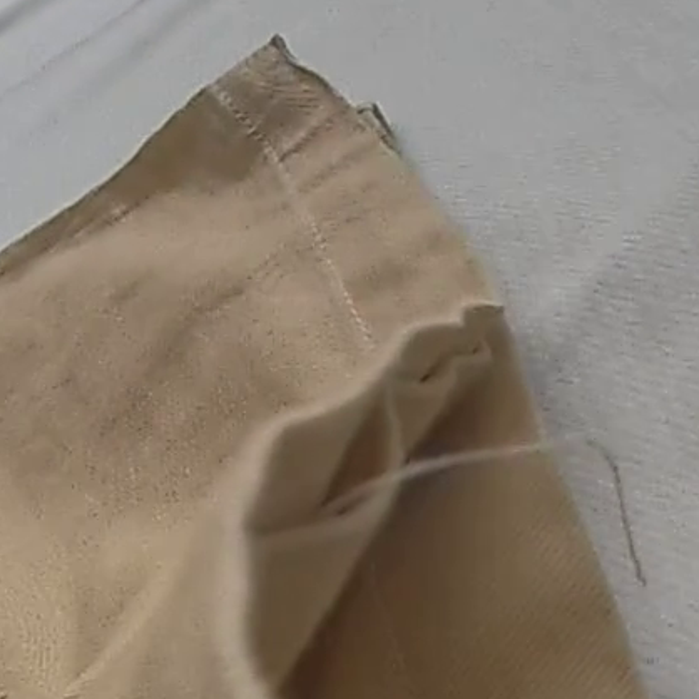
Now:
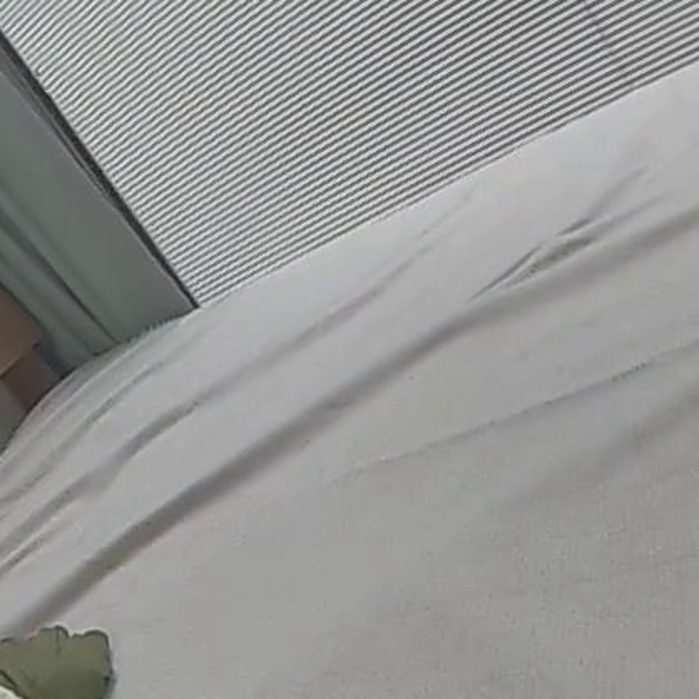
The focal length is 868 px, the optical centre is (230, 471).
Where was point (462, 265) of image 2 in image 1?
out of view
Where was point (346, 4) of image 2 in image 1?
out of view
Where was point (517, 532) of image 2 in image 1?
[13, 164]
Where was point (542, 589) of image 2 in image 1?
[25, 201]
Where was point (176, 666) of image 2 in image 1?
out of view
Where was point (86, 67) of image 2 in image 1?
out of view
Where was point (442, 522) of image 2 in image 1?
out of view
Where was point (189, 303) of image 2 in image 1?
out of view
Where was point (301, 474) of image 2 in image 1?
out of view
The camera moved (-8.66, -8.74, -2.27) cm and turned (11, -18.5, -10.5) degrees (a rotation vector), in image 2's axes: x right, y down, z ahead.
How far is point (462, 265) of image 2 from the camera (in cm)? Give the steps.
Same point in image 1: out of view, so can't triangulate
Depth by eye ≈ 73.6 cm
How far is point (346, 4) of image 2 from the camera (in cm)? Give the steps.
Same point in image 1: out of view, so can't triangulate
Depth by eye ≈ 109.5 cm
